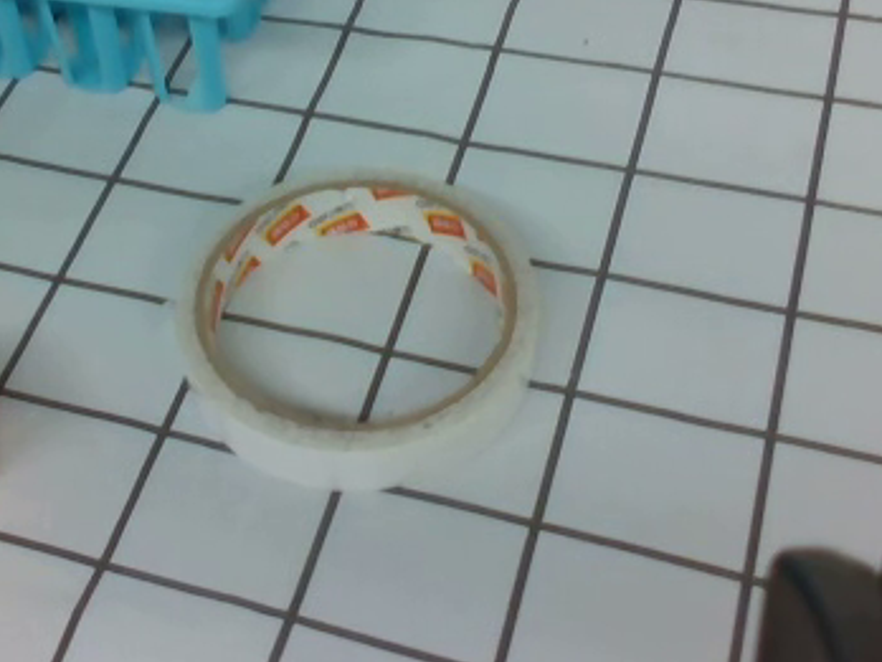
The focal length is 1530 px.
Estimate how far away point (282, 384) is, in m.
0.404
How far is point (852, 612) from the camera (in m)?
0.100
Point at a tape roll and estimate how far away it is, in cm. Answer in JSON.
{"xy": [315, 450], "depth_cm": 37.0}
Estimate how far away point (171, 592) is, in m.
0.367
